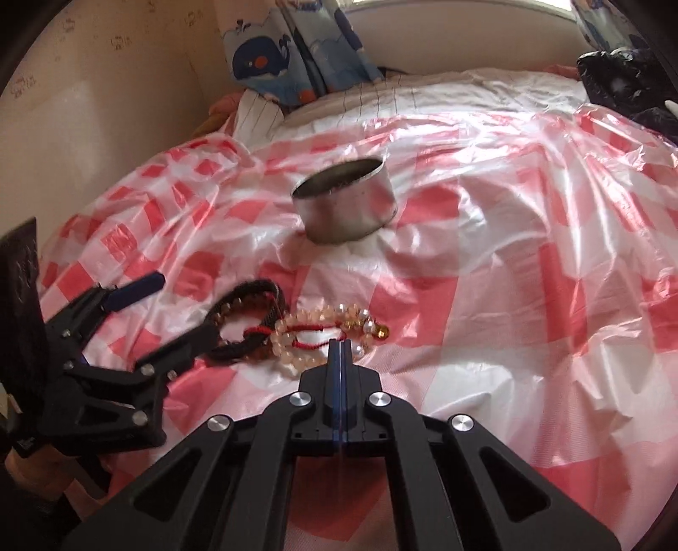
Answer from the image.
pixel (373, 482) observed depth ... 8.5 cm.
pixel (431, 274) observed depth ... 16.8 cm.
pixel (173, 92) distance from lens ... 75.6 cm.
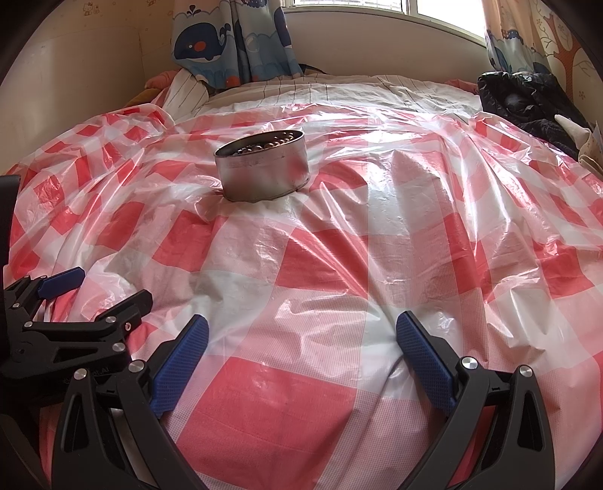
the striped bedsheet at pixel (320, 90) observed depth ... 61.9 cm.
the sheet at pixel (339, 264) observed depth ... 14.6 cm.
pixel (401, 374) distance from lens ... 8.6 cm.
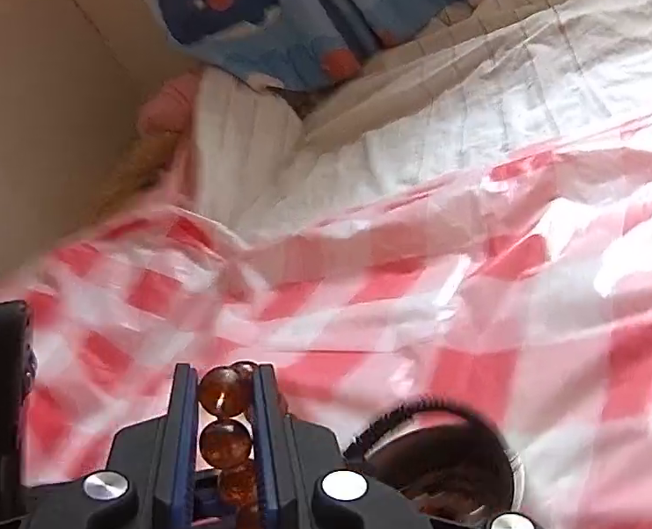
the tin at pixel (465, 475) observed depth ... 23.3 cm.
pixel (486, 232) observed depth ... 39.3 cm.
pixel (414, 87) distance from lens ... 72.6 cm.
